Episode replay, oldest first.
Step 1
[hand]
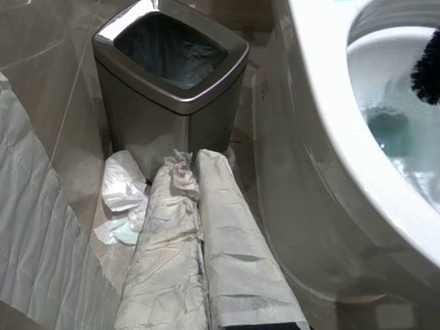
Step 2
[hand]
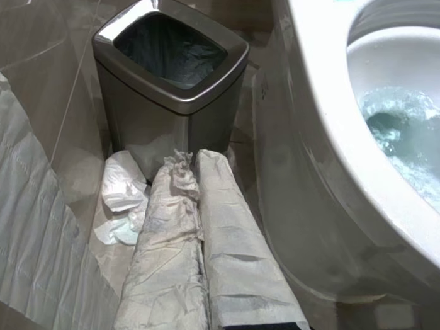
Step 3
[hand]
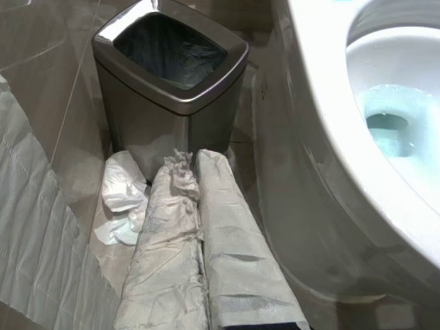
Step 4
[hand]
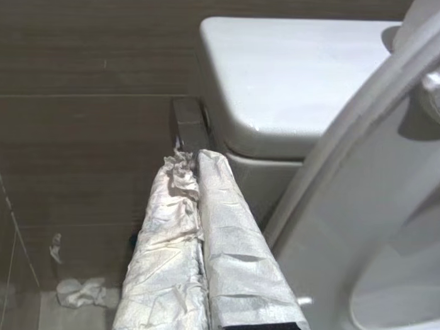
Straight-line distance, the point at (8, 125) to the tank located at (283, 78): 42.7 centimeters.
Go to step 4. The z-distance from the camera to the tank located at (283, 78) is 36.1 centimeters.
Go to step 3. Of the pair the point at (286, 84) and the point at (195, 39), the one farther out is the point at (195, 39).
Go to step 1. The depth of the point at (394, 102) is 68.7 centimeters.
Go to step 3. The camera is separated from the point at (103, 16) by 75.0 centimeters.
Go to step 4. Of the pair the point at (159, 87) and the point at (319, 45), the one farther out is the point at (159, 87).
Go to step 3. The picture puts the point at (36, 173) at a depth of 26.1 centimeters.
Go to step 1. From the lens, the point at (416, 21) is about 62.3 centimeters away.
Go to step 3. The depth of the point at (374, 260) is 43.6 centimeters.
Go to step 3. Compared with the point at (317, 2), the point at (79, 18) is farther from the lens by 8.3 centimeters.
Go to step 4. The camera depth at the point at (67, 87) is 55.6 centimeters.
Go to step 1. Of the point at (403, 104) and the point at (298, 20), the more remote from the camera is the point at (403, 104).
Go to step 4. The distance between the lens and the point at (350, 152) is 27.9 centimeters.
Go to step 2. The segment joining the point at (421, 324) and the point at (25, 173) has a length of 75.0 centimeters.
